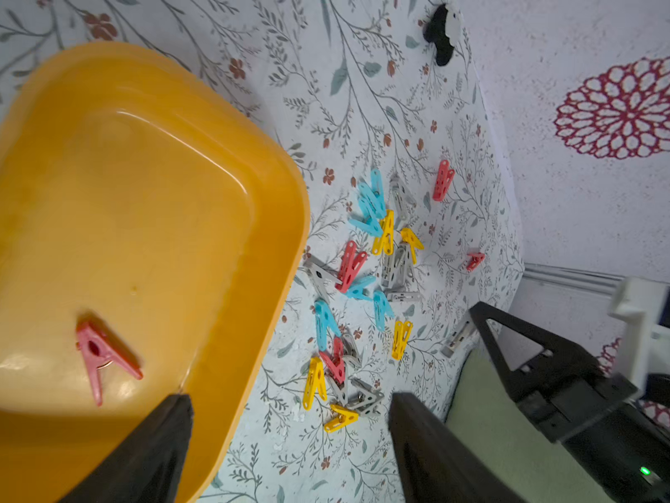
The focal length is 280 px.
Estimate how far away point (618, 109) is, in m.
0.422
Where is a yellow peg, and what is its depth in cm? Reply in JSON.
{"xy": [315, 381], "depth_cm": 32.2}
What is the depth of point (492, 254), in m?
0.636
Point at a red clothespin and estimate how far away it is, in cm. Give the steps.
Pixel: (447, 173)
Edge pixels: (439, 201), (449, 162)
Apparent span = sqrt((449 - 439)^2 + (201 - 162)^2) = 40 px
Physical span ≈ 5.9 cm
Distance from the camera = focal length * physical span / apparent span = 280 * 5.9 / 40 = 41.3 cm
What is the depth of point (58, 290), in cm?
17.3
